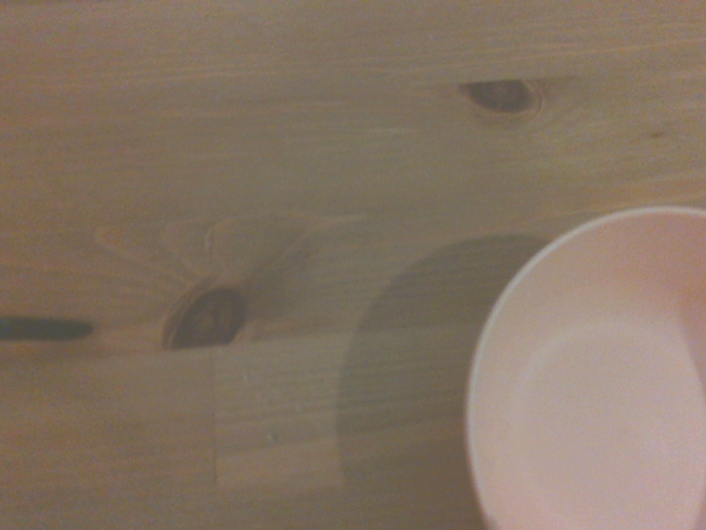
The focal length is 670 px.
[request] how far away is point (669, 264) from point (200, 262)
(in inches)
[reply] 6.4 inches
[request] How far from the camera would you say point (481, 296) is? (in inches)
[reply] 9.7 inches
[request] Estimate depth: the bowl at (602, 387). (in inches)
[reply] 9.3 inches
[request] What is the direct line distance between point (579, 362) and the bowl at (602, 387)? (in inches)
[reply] 0.4 inches
